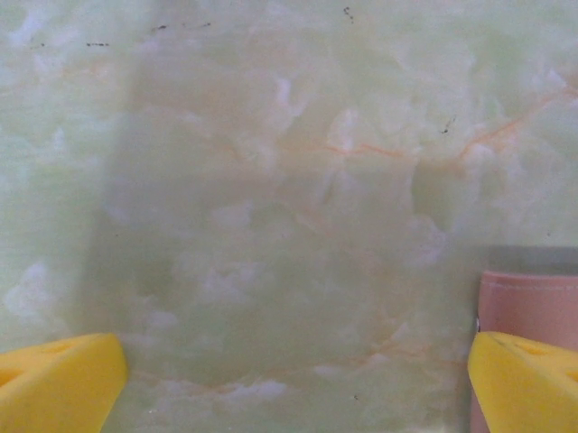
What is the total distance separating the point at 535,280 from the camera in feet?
0.311

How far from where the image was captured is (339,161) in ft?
0.323

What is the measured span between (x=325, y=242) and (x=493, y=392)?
54mm

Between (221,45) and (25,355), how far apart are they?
0.087 meters

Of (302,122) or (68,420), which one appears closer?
(68,420)

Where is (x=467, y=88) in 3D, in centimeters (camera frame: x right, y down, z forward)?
(5.2, -3.7, 10.2)

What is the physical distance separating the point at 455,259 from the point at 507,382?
3.5 centimetres

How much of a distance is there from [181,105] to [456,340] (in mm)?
102

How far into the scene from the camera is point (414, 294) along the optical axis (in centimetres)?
10.1

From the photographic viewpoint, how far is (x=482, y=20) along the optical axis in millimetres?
102

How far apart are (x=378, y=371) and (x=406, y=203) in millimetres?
48

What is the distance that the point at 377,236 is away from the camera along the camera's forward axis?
100 mm

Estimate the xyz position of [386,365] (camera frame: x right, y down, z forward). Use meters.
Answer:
(0.028, 0.043, 0.100)

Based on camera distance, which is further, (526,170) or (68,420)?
(526,170)

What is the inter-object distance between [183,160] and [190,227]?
0.018 m

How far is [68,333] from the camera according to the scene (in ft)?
0.300

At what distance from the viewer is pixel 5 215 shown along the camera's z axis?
0.294 ft

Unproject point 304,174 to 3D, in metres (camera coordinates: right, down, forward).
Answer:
(0.004, -0.011, 0.097)

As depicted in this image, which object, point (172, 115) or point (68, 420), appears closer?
point (68, 420)

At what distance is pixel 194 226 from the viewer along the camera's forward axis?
94 millimetres

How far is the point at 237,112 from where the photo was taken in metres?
0.095
